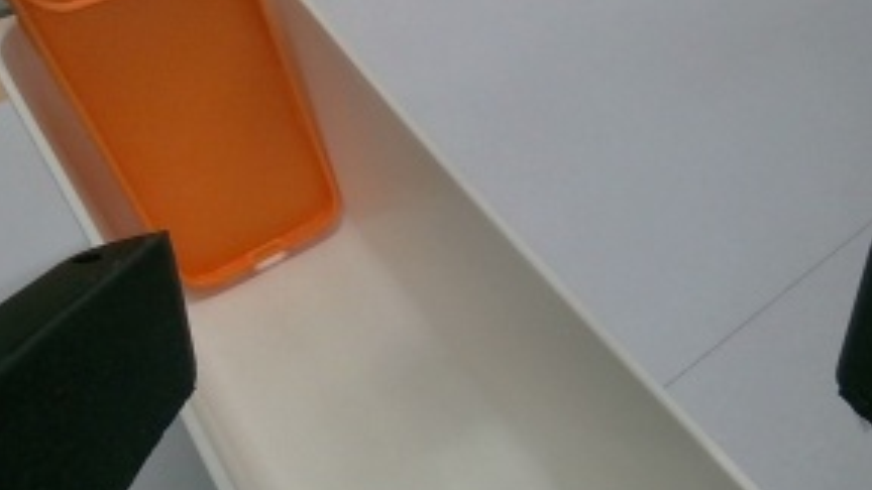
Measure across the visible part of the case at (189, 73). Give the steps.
True size ~ 7.6 cm
Endpoints: (85, 129), (277, 27)
Size in the image = sqrt((277 - 85)**2 + (129 - 27)**2) = 217 px
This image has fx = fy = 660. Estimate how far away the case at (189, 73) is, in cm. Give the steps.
Distance = focal length * true size / size in the image = 660 * 7.6 / 217 = 23.1 cm
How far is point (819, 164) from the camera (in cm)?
33.6
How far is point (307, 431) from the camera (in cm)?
23.8
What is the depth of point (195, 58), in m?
0.233
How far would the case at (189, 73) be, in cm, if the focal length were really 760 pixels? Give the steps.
Distance = focal length * true size / size in the image = 760 * 7.6 / 217 = 26.6 cm
